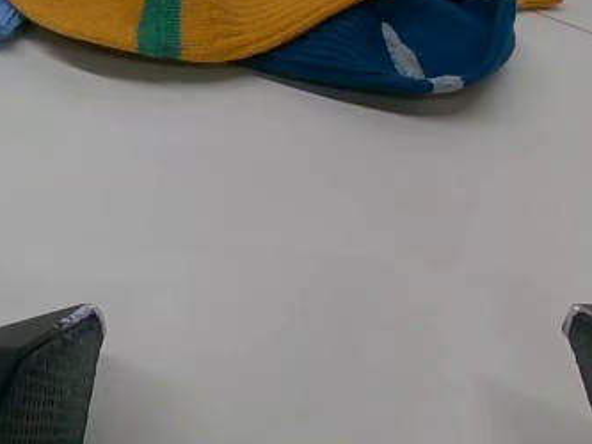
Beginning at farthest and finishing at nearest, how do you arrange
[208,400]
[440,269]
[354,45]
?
1. [354,45]
2. [440,269]
3. [208,400]

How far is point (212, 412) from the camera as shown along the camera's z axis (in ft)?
0.362

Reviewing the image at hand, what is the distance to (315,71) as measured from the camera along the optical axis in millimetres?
184

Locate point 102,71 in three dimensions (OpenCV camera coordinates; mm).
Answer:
(-47, -36, 170)

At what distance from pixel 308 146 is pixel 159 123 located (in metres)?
0.036

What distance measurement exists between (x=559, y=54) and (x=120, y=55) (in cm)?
14.4

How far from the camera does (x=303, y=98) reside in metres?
0.182

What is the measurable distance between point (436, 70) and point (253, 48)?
0.171 ft

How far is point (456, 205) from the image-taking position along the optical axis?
0.165 meters

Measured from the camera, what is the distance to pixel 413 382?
4.87 inches

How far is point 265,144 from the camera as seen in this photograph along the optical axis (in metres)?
0.165

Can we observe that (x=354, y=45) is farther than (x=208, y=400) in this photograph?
Yes

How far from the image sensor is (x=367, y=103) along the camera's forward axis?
186 millimetres

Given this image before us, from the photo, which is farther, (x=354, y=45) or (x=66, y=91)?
(x=354, y=45)

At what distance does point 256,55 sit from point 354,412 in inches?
4.04

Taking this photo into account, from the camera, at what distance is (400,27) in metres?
0.206

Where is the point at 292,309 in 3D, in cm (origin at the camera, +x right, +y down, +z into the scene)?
(-0.1, 1.7, 12.9)

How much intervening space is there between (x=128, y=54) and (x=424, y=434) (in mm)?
119

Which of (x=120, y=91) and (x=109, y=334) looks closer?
(x=109, y=334)

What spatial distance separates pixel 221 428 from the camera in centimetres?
10.9

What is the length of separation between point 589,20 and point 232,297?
201 millimetres

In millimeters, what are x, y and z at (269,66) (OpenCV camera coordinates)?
(-7, -40, 184)

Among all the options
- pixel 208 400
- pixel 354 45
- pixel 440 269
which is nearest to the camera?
pixel 208 400
